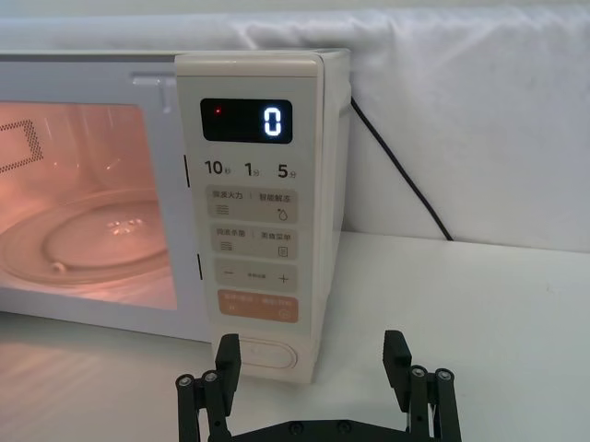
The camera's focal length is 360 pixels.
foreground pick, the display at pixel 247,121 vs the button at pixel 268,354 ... display
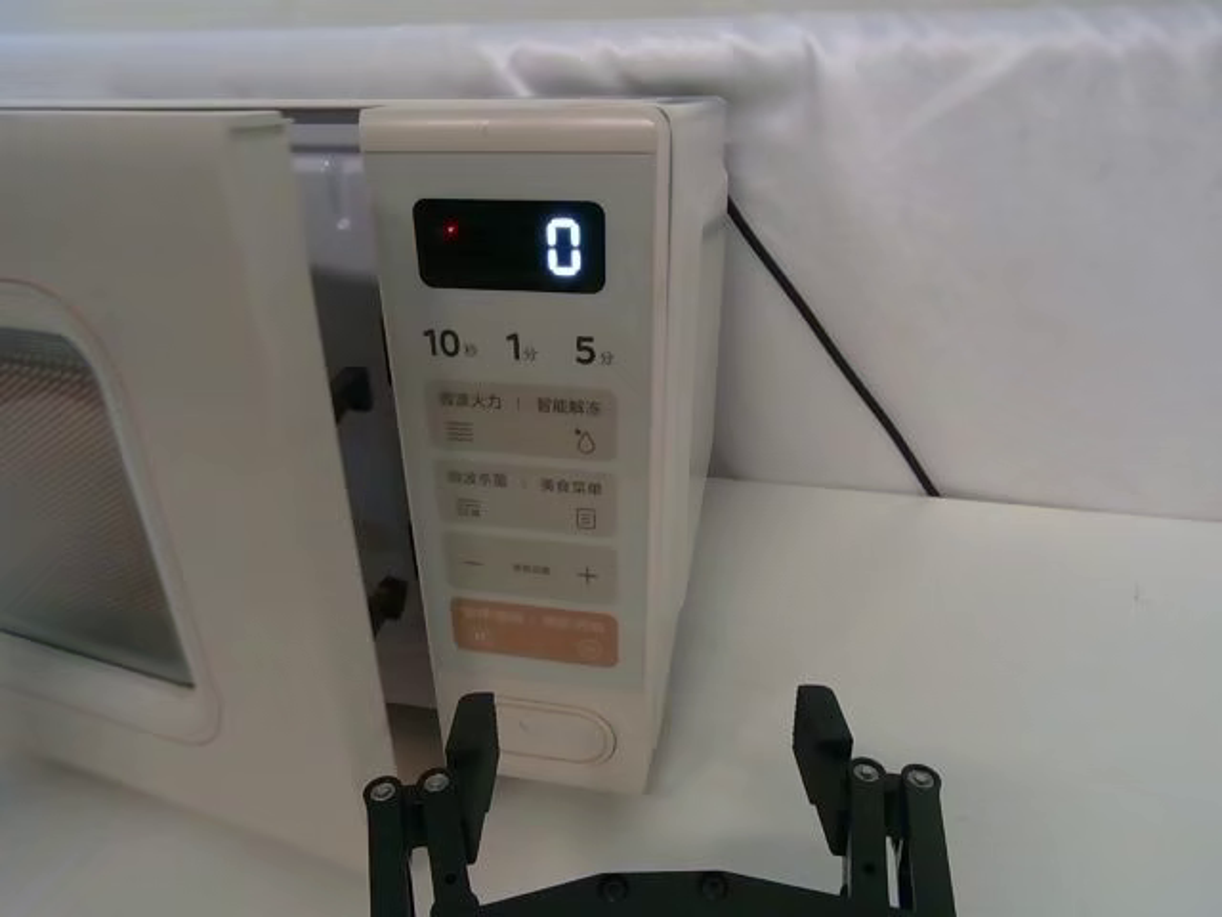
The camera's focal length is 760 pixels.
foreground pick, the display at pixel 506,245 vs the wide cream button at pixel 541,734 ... display
